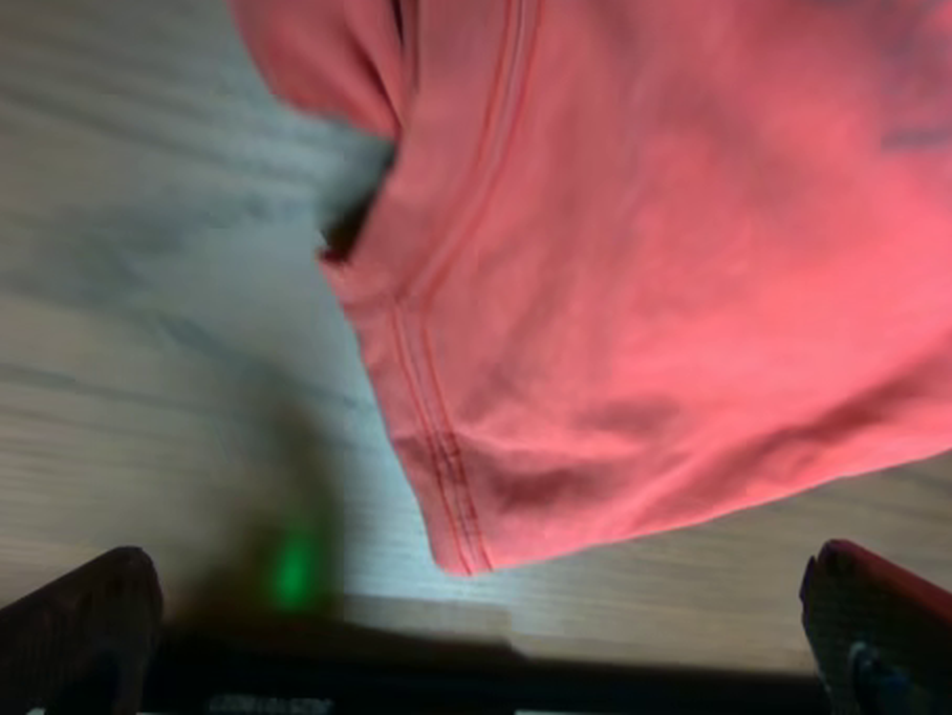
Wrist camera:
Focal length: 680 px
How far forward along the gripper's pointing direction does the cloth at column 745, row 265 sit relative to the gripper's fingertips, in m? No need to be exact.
Around 0.10 meters
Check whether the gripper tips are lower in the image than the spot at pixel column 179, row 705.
No
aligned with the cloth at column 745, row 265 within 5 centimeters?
No
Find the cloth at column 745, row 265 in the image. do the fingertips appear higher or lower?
Lower
